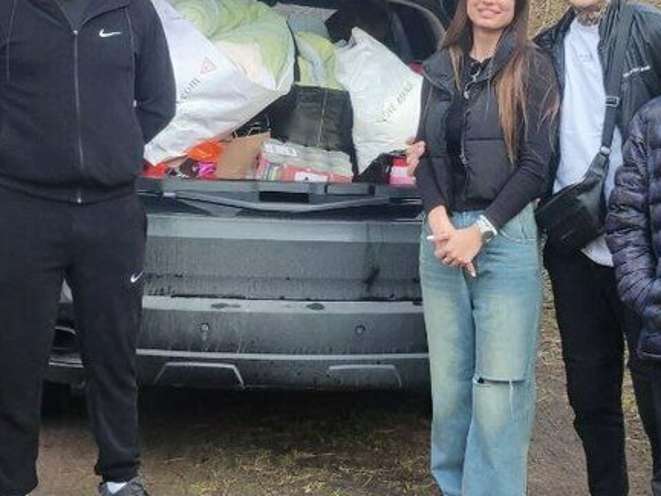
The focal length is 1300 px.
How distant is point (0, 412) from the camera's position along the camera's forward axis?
3.76 metres

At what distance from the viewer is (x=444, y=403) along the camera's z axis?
12.5 feet

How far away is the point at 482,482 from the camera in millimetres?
3717

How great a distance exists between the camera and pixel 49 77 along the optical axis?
3.59m

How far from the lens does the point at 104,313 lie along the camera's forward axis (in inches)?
149

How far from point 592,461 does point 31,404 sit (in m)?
1.63

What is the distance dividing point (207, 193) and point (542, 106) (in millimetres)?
1233

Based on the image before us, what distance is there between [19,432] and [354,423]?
1.63 m

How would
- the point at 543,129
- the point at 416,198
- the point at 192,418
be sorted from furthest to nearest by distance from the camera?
the point at 192,418
the point at 416,198
the point at 543,129

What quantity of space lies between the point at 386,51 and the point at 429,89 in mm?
1135

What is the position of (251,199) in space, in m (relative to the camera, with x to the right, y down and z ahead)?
(-0.26, -0.16, 4.25)

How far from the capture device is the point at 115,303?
378cm

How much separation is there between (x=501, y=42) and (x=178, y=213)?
118cm

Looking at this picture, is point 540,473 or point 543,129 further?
point 540,473

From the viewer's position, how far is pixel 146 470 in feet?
14.8

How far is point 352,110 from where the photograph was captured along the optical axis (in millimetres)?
4737

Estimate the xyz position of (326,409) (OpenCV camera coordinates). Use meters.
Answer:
(-0.01, 0.65, 5.23)

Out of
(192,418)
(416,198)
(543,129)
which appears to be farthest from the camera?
(192,418)

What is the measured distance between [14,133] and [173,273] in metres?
0.73

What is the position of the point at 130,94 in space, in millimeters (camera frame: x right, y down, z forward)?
(-572, -441, 3729)

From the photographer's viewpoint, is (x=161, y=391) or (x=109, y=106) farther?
(x=161, y=391)

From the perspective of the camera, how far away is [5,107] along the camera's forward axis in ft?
11.9
